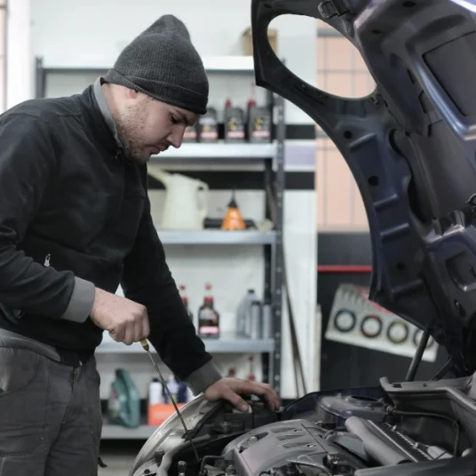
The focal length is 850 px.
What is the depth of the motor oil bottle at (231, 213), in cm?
450.8
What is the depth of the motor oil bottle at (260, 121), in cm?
444.5
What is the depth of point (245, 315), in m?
4.62
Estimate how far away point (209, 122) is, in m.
4.41
